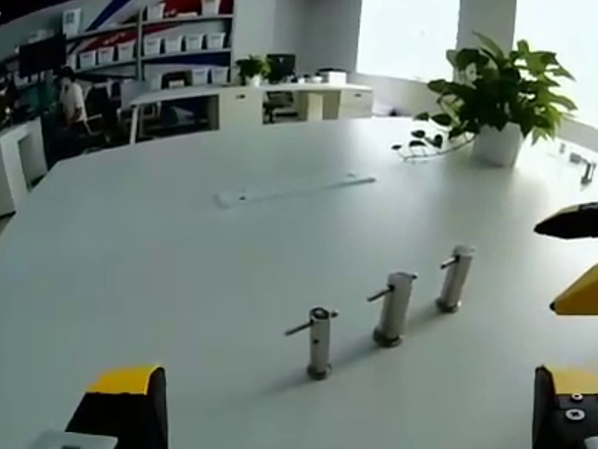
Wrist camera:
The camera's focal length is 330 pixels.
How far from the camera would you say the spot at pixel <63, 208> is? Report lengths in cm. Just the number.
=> 51
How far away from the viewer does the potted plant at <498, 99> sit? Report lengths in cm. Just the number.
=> 64
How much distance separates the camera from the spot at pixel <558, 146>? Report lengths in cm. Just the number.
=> 114
